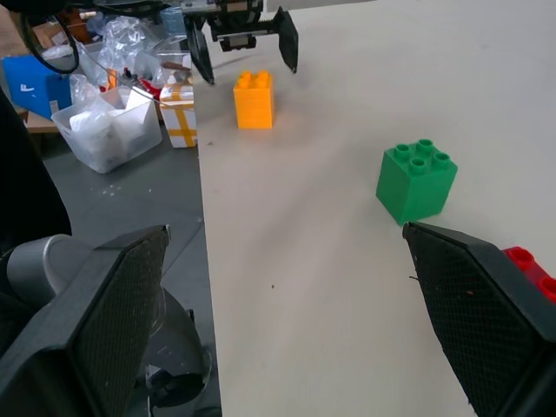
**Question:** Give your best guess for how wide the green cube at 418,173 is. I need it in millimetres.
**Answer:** 48 mm.

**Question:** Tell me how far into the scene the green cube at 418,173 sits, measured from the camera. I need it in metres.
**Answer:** 0.196 m.

